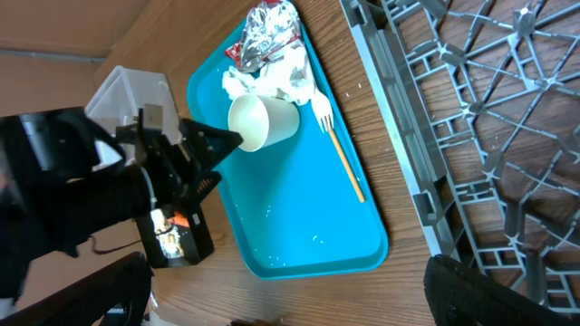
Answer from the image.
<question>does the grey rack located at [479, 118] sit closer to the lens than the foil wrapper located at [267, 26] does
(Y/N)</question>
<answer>Y.</answer>
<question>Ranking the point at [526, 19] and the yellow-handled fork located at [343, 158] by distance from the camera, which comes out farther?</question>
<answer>The yellow-handled fork located at [343, 158].</answer>
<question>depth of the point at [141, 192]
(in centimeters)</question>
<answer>Roughly 30.6 centimeters.</answer>
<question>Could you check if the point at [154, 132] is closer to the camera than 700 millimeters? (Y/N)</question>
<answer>Y.</answer>
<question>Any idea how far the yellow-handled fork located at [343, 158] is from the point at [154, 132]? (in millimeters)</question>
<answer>Roughly 242 millimeters.</answer>
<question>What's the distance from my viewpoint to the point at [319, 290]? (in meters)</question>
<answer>Roughly 0.479 meters.</answer>
